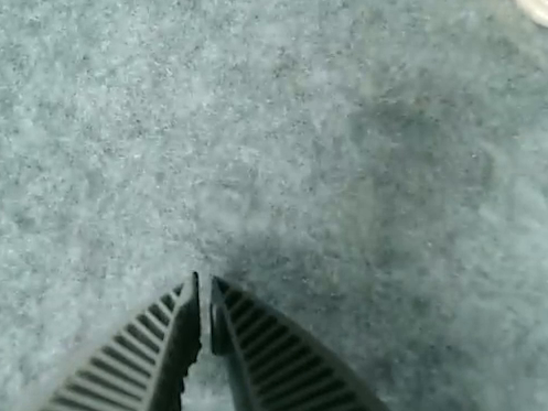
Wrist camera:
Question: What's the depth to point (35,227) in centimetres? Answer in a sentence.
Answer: From the lens, point (35,227) is about 15.2 cm away.

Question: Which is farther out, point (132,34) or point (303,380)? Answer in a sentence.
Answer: Of point (132,34) and point (303,380), the one sitting further away is point (132,34).

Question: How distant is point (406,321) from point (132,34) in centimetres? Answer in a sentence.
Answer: The direct distance between point (132,34) and point (406,321) works out to 12.3 cm.

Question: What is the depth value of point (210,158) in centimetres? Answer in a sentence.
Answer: Point (210,158) appears at a camera distance of 15.6 cm.

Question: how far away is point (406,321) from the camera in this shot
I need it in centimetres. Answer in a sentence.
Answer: Looking through the camera, point (406,321) is about 15.3 cm away.

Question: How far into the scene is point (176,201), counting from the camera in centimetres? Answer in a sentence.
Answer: In this image, the depth of point (176,201) is roughly 15.4 cm.

